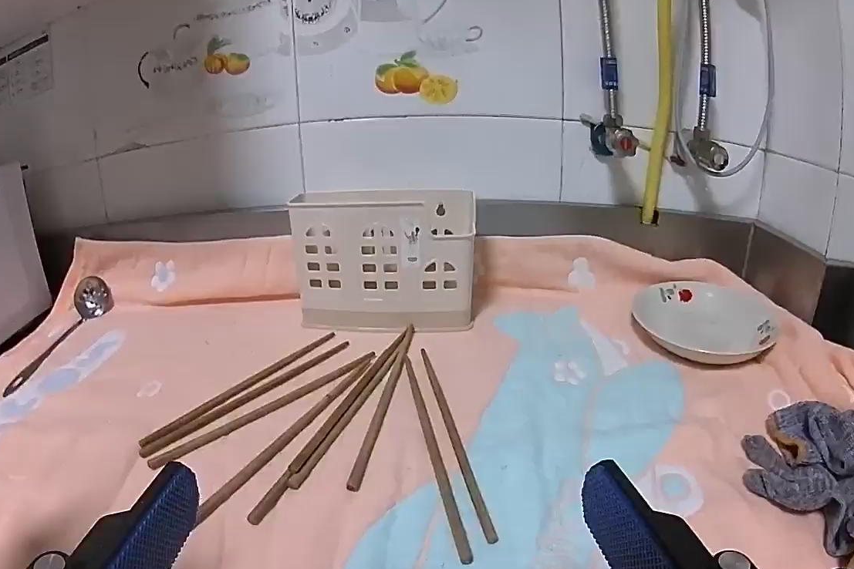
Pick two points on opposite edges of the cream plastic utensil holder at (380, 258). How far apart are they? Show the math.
True size ≈ 18.9 cm
Opposite edges: (295, 260), (473, 260)
Size in the image = 473 - 295 = 178 px
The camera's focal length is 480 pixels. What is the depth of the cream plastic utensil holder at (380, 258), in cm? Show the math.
Distance = focal length × true size / size in the image = 480 × 18.9 / 178 = 51.0 cm
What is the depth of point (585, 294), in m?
0.567
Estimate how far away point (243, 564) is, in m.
0.254
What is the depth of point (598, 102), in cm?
50.0
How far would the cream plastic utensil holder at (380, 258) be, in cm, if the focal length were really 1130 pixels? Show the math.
Distance = focal length × true size / size in the image = 1130 × 18.9 / 178 = 120.0 cm
